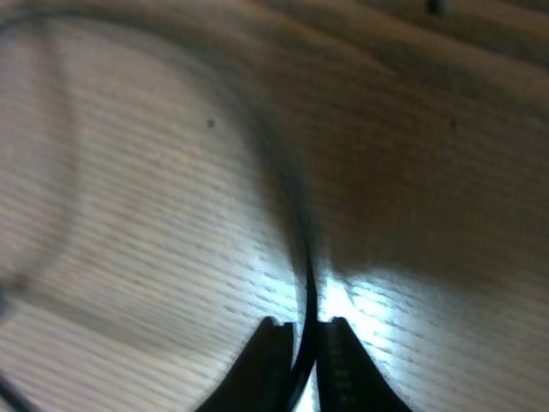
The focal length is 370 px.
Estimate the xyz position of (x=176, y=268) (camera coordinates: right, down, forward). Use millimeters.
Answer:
(-32, 21, 126)

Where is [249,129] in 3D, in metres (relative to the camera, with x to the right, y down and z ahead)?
(-0.007, -0.021, 0.106)

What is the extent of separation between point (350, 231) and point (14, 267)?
0.12 m

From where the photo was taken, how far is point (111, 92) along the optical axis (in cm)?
11.4

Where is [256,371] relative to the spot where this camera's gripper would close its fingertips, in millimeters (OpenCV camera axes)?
(-10, -4, -29)

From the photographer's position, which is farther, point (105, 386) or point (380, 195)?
point (105, 386)

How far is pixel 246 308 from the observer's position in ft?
0.41

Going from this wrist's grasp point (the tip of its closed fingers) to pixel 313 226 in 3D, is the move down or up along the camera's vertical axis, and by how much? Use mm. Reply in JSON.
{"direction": "up", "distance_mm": 28}

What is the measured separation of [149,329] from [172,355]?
13 millimetres

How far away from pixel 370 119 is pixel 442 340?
70 millimetres

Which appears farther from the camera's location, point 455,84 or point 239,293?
point 239,293

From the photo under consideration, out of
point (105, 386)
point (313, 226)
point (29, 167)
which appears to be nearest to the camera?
point (313, 226)

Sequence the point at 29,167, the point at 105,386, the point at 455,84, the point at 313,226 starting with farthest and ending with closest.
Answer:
the point at 105,386
the point at 29,167
the point at 313,226
the point at 455,84

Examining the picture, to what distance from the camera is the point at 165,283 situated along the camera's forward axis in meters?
0.13

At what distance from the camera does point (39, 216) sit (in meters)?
0.13

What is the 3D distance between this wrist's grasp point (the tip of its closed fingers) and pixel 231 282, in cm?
3.5

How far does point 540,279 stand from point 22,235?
0.553 ft

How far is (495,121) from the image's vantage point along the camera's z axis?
0.09 m

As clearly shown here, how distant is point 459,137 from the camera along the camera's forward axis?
0.09 metres

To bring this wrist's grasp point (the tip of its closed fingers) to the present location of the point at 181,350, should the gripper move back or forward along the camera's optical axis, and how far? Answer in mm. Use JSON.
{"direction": "forward", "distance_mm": 41}

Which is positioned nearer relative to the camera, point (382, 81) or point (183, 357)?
point (382, 81)

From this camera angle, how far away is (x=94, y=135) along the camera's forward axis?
119mm

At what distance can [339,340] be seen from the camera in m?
0.08

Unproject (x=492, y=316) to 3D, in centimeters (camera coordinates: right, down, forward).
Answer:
(6.3, 3.2, 10.3)

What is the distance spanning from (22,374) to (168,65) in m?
0.14

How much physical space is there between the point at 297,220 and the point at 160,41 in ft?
0.21

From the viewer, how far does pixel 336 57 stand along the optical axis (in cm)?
9.4
